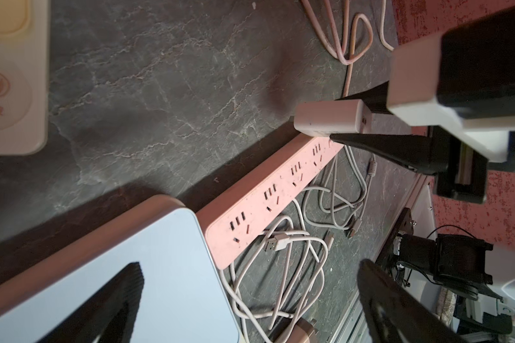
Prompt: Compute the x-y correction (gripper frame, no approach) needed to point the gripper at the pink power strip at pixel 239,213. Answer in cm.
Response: Left: 0.8 cm, down: 4.3 cm.

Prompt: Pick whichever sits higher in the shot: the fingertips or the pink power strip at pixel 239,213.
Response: The pink power strip at pixel 239,213.

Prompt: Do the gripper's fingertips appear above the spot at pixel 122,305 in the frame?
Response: Yes.

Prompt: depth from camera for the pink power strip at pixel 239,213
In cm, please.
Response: Approximately 18.7 cm.

